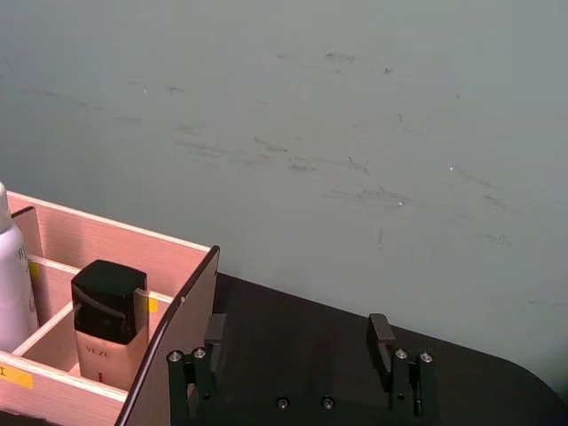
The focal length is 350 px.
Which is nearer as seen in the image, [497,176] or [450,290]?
[497,176]

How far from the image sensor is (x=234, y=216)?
44.5 centimetres

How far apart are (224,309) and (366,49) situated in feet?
1.047

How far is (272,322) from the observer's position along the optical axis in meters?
0.405

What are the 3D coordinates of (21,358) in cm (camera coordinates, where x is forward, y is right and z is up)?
(20.0, -15.0, -8.4)

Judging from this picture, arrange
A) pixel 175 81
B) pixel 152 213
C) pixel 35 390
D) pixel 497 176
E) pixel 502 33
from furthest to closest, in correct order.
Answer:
pixel 152 213 → pixel 175 81 → pixel 497 176 → pixel 502 33 → pixel 35 390

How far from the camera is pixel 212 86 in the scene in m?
0.383

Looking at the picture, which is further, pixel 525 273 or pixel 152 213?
pixel 152 213

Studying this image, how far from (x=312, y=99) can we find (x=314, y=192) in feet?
0.339

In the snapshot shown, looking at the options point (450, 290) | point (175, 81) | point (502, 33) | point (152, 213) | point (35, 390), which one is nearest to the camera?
point (35, 390)

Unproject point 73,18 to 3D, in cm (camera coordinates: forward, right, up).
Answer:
(38.6, -23.3, 21.8)

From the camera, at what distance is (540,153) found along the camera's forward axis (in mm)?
337

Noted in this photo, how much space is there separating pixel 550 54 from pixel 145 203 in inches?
18.46

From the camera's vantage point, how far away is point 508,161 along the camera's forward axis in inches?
13.64

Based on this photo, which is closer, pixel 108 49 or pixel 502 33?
pixel 502 33

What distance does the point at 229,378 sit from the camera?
13.10 inches

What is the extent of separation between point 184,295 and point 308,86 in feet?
0.807

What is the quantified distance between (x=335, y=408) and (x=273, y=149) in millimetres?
323

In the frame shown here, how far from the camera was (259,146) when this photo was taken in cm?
40.0

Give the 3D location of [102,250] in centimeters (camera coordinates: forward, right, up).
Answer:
(29.9, -15.4, -3.2)

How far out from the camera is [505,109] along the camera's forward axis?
0.329 meters

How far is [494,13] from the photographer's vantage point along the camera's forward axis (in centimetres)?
30.1

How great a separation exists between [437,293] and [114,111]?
0.453 metres
